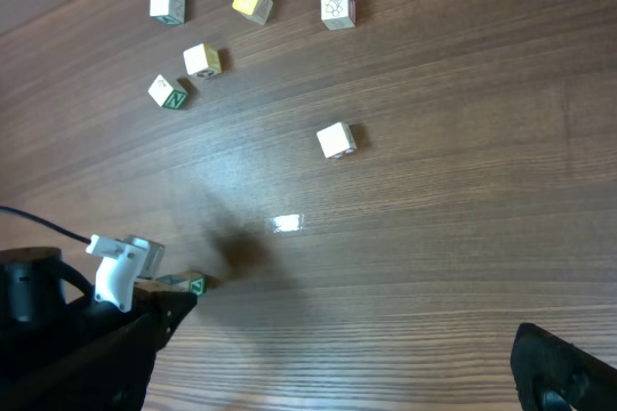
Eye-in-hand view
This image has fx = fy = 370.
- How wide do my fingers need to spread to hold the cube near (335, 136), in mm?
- 35mm
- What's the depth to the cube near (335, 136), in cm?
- 40.4cm
